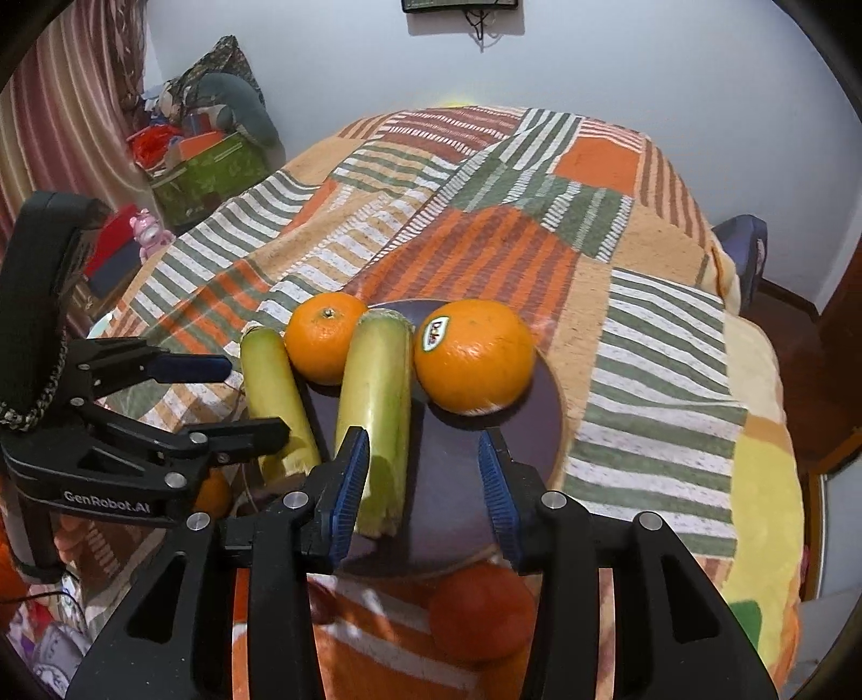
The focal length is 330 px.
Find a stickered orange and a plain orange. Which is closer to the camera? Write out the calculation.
Stickered orange: pixel (474, 363), depth ≈ 15.8 cm
Plain orange: pixel (326, 344), depth ≈ 19.4 cm
Depths: 15.8 < 19.4
Closer: stickered orange
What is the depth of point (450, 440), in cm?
18.5
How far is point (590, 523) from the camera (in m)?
0.066
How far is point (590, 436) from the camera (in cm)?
17.4
